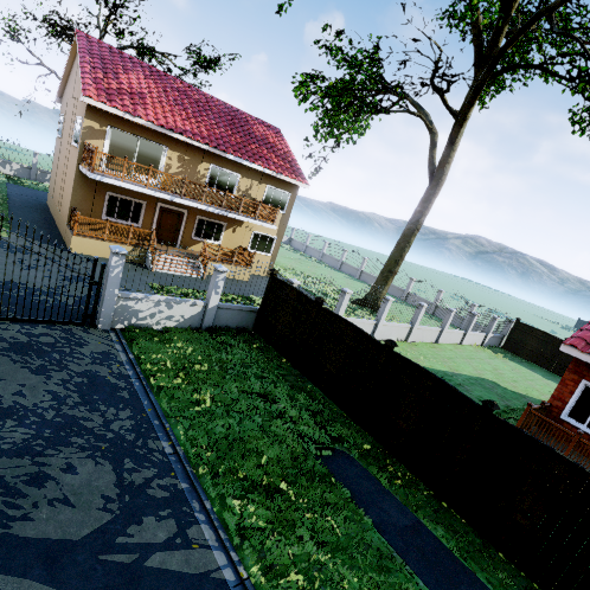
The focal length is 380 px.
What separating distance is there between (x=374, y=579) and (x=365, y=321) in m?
13.4

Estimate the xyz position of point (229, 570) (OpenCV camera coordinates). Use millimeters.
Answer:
(-988, 4107, 5415)

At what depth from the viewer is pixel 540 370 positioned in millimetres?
26386

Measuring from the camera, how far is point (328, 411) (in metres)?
10.6

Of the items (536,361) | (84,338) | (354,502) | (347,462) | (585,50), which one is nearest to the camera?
(354,502)

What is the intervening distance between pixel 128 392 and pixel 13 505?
11.7ft

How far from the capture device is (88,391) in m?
8.18

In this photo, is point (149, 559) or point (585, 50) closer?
point (149, 559)

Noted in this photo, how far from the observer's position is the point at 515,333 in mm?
28959

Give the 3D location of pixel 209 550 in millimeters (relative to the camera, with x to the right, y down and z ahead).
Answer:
(-1334, 3944, 5613)

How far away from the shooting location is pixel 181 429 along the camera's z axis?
793 centimetres

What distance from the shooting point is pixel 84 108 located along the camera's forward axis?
58.2ft

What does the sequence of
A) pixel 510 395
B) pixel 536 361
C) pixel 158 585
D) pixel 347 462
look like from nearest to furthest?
pixel 158 585, pixel 347 462, pixel 510 395, pixel 536 361

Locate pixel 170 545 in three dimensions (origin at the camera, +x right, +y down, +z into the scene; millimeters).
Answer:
(-1884, 3765, 5439)

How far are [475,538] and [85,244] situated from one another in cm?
1837

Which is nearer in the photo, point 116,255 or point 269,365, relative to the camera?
point 116,255

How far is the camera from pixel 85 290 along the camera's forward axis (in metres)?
13.6

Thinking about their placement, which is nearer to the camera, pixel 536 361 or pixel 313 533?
pixel 313 533

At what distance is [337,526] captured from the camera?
672 centimetres

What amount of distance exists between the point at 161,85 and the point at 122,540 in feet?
75.9

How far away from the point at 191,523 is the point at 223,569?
90cm

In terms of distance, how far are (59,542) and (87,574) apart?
632 millimetres

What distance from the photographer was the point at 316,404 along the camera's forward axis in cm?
1073
